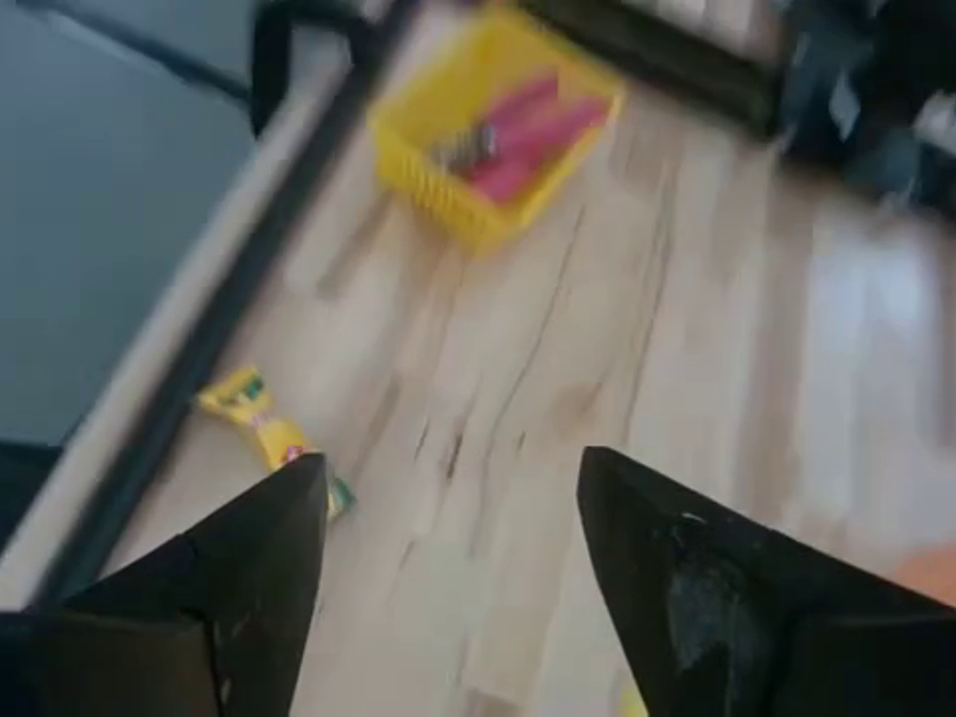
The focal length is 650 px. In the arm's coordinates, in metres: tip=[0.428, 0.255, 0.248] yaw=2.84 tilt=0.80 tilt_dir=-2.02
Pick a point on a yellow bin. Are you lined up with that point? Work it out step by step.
Yellow bin: pixel (506, 50)
Where the gripper would land if it went straight down: (351, 606)
Error right in the picture ≈ 0.092 m
Error up in the picture ≈ 0.362 m
Picture right, in the arm's axes = (cos(yaw), sin(yaw)) = (cos(2.84), sin(2.84)) = (-0.955, 0.297)
Picture up, in the arm's axes = (-sin(yaw), cos(yaw)) = (-0.297, -0.955)
Move = error right · picture right + error up · picture up = 0.092 · (-0.955, 0.297) + 0.362 · (-0.297, -0.955) = (-0.195, -0.318) m
Goal = tip + move = (0.428, 0.255) + (-0.195, -0.318) = (0.233, -0.063) m
Length of the move = √((-0.195)² + (-0.318)²) = 0.373 m
Lined up (within 0.02 m)? 0.373 ≥ 0.02, so no
